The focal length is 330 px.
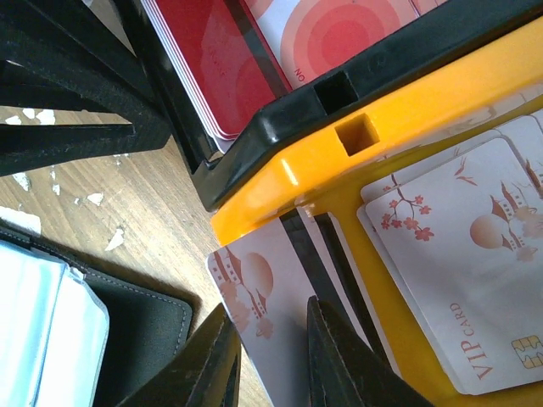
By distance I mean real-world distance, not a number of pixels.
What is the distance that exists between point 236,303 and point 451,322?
0.305 feet

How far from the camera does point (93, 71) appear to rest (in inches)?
3.93

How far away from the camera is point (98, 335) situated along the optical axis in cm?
15.9

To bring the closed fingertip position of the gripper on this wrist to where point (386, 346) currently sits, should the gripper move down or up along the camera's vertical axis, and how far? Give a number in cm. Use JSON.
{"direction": "down", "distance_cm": 2.2}

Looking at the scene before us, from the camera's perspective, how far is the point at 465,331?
4.91 inches

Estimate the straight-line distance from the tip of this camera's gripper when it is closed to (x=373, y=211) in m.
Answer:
0.062

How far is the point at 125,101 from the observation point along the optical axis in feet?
0.372

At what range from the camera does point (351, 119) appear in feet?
0.216

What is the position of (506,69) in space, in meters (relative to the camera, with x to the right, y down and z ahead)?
(0.043, -0.025, 0.060)

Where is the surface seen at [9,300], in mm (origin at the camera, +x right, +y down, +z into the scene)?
(-136, 50, 170)

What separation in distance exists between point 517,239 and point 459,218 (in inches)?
0.79

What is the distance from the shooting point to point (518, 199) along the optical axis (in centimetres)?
11.7

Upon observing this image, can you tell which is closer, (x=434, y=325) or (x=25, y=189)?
(x=434, y=325)

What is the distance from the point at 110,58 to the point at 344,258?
0.392 ft

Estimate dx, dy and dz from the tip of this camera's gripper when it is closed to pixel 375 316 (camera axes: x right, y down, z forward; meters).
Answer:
(0.039, 0.010, 0.031)

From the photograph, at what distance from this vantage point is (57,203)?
6.92 inches

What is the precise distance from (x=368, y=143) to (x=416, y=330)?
0.099 m

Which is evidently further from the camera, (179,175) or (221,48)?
(179,175)

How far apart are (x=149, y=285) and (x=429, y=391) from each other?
0.439 feet

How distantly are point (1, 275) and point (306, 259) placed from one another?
0.169 m

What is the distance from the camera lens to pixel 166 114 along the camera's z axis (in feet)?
0.408

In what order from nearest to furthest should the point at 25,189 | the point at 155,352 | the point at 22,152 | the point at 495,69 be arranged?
1. the point at 495,69
2. the point at 22,152
3. the point at 155,352
4. the point at 25,189

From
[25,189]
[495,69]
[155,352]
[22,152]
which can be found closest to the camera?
[495,69]

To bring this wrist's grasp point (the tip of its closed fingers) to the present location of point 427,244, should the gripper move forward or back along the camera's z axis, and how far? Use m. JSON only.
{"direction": "forward", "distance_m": 0.030}

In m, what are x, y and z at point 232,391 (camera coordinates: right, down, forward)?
(-0.011, 0.049, 0.086)

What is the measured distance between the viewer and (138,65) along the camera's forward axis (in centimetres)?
13.8

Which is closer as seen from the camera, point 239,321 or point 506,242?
point 239,321
